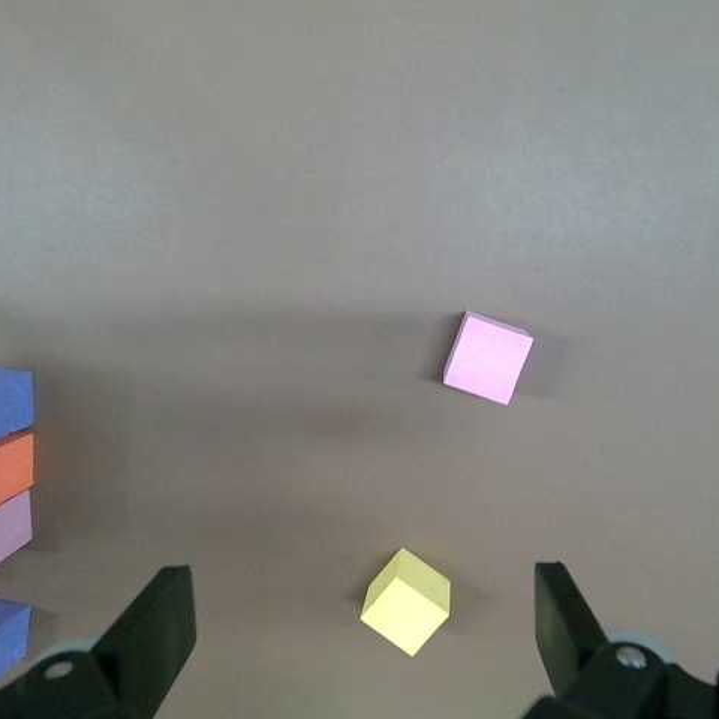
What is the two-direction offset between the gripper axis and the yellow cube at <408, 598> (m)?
Right: 0.019 m, then down: 0.206 m
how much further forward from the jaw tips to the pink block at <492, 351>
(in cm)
~33.4 cm
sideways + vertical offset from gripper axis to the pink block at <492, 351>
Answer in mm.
Right: 89 mm, then up: 30 mm
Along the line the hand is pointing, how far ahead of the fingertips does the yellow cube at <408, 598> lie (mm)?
~360 mm
